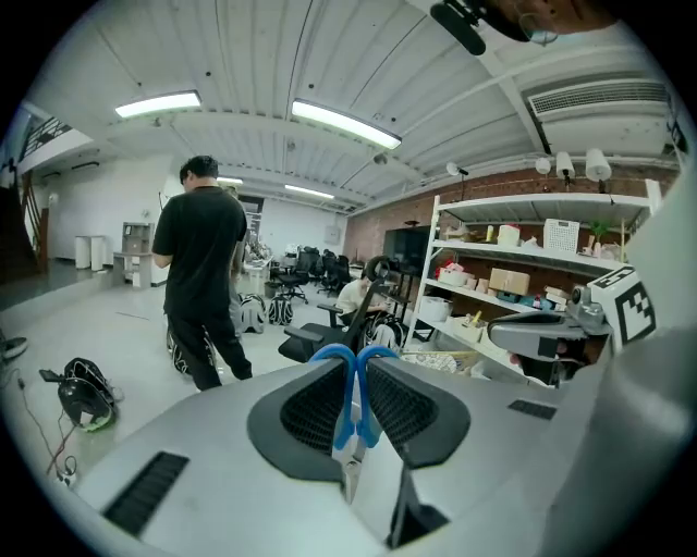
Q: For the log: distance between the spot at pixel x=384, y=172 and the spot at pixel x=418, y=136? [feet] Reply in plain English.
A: Taking depth into account, the spot at pixel x=384, y=172 and the spot at pixel x=418, y=136 are 3.8 ft apart.
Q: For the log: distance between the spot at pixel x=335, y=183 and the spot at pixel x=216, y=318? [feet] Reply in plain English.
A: Taking depth into account, the spot at pixel x=335, y=183 and the spot at pixel x=216, y=318 are 12.5 ft apart.
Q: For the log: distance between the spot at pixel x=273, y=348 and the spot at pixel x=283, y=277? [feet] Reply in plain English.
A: Taking depth into account, the spot at pixel x=273, y=348 and the spot at pixel x=283, y=277 are 5.6 ft apart.
